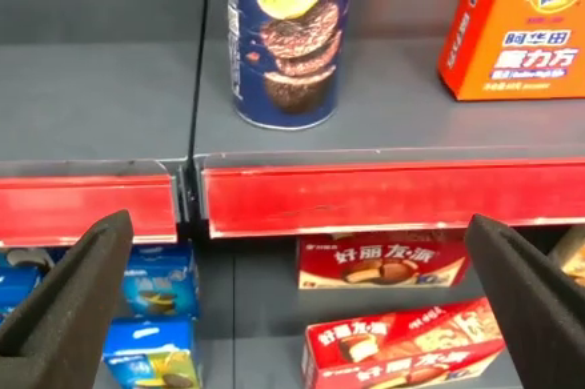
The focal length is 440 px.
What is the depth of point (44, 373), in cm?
7.4
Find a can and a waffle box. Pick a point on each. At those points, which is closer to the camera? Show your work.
Can: at (287, 32), depth ≈ 22.2 cm
Waffle box: at (393, 259), depth ≈ 63.0 cm
Depths: 22.2 < 63.0
Closer: can
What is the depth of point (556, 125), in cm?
27.0
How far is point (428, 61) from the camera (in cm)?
31.3
